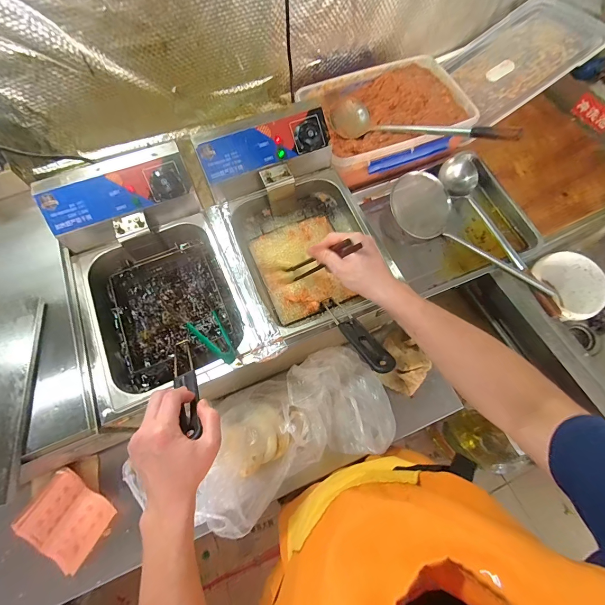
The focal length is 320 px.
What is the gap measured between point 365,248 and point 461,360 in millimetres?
190

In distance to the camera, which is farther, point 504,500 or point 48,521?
point 504,500

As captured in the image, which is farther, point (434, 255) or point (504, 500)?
point (504, 500)

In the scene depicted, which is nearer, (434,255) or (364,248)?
(364,248)

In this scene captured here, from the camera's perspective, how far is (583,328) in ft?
3.03

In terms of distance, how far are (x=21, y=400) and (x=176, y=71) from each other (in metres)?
0.71

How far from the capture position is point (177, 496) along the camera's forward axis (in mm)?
355

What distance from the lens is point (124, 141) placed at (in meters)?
0.81

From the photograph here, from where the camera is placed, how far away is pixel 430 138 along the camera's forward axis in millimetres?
760

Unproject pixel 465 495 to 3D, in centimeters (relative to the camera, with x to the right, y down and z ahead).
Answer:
(19.4, 22.9, 38.4)

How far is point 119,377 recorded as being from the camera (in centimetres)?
57.0

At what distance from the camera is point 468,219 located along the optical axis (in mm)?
846

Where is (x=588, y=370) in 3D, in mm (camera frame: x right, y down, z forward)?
(612, 146, 693)

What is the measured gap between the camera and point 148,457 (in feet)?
1.18

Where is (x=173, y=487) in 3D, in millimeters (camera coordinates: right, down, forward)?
(-143, 204, 357)

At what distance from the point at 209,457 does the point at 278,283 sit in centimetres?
34.3

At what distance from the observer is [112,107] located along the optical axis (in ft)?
2.37

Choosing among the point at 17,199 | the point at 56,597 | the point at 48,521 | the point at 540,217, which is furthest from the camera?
the point at 56,597

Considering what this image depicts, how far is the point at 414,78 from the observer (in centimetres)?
83.8

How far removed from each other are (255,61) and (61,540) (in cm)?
106.7

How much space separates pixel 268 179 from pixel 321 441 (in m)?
0.51

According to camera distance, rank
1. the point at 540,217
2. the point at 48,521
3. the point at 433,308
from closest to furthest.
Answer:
the point at 433,308, the point at 48,521, the point at 540,217

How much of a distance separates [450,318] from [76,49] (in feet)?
2.66
